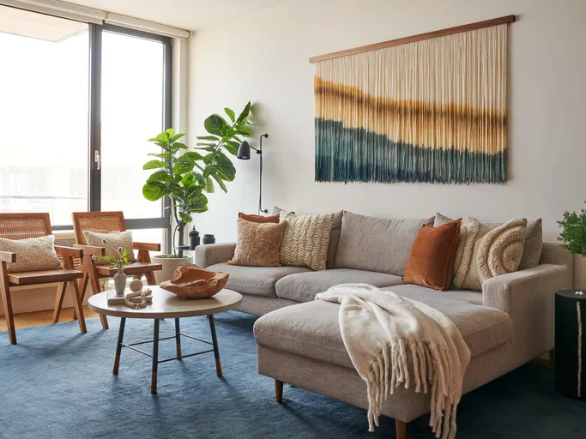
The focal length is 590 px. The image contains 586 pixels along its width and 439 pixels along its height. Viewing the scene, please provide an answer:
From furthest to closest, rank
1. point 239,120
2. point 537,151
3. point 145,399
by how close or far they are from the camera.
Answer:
1. point 239,120
2. point 537,151
3. point 145,399

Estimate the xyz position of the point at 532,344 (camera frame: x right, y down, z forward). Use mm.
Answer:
(1251, 652, 3106)

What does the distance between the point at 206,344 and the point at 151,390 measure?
3.02 ft

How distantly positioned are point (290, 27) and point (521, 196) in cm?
256

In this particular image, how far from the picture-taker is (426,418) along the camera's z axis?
8.65ft

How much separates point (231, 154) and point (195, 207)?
2.28ft

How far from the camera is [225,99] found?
5815 millimetres

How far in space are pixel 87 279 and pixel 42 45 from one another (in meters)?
2.35

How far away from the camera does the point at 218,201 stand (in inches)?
234

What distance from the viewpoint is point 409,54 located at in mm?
4270

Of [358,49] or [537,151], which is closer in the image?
[537,151]

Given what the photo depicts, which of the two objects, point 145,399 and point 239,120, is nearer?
point 145,399

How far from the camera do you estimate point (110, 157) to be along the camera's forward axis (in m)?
5.84

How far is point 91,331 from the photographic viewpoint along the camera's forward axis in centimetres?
423

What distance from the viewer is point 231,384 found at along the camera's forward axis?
10.1 ft

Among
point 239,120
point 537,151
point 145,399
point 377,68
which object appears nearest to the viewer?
point 145,399

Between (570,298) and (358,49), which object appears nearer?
(570,298)

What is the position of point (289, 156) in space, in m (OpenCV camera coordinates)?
(-0.03, -0.56, 5.21)

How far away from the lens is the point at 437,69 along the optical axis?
162 inches

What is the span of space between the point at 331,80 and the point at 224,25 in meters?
1.64

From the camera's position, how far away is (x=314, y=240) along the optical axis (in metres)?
4.33

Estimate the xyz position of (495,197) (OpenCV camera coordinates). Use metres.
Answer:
(1.32, -0.14, 3.87)

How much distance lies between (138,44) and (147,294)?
380cm
